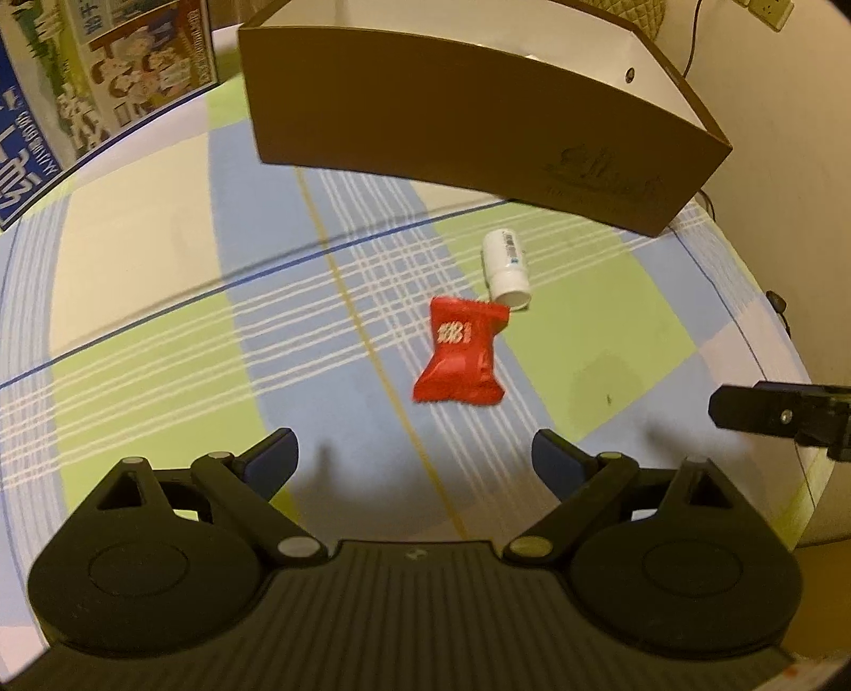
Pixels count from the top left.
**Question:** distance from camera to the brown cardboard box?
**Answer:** Roughly 8.8 inches from the viewpoint.

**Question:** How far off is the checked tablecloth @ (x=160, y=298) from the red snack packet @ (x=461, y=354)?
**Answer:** Estimated: 7.7 inches.

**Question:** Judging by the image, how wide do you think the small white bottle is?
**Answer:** I'd put it at 1.1 inches.

